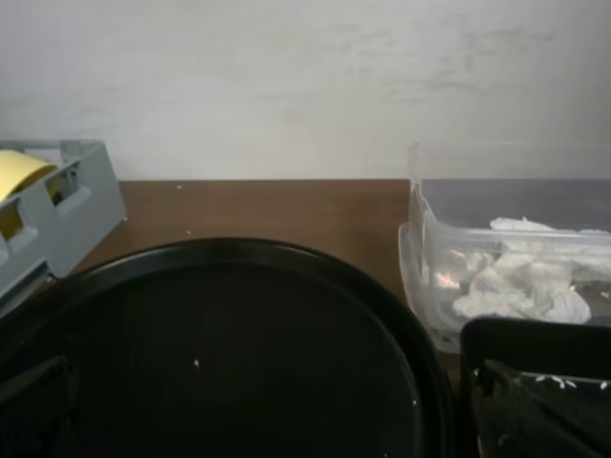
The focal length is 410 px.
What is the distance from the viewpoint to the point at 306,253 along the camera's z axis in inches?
16.31

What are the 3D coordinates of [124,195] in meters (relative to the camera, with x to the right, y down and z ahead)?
(-0.273, -0.051, 0.601)

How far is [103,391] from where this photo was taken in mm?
291

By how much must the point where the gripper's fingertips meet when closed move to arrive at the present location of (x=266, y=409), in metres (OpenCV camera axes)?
(-0.019, 0.087, 0.184)

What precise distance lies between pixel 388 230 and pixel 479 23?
27.2cm

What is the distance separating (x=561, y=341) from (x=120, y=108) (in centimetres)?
59.7

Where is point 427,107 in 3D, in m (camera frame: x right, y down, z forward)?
(0.160, -0.161, 0.560)

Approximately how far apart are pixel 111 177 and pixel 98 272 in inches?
6.35

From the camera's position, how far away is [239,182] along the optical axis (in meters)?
0.624

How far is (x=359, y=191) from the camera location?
0.582 metres

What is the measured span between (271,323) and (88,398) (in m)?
0.149

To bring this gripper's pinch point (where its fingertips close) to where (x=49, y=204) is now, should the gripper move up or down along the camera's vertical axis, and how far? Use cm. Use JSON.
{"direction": "up", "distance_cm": 6.0}

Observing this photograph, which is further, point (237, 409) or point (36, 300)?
point (36, 300)

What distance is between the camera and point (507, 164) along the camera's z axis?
1.434ft

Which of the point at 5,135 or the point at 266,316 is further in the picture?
the point at 5,135

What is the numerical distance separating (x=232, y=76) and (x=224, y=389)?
0.421m

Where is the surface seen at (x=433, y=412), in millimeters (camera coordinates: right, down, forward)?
(79, 115, 263)

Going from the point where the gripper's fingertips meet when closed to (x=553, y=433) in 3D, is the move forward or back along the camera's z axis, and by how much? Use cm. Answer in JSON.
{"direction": "back", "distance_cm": 2.3}

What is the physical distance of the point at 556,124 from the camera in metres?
0.557

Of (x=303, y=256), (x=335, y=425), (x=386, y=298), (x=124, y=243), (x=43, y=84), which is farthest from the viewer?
(x=43, y=84)

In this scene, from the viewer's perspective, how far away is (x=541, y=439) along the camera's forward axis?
0.075 metres

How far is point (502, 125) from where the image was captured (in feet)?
1.850

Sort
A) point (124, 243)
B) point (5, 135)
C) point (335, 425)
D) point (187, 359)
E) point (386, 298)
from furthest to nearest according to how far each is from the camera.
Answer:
1. point (5, 135)
2. point (124, 243)
3. point (386, 298)
4. point (187, 359)
5. point (335, 425)

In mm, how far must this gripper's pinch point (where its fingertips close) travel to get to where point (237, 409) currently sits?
208

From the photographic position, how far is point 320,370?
30.6 centimetres

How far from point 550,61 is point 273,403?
51.4cm

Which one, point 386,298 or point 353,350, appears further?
point 386,298
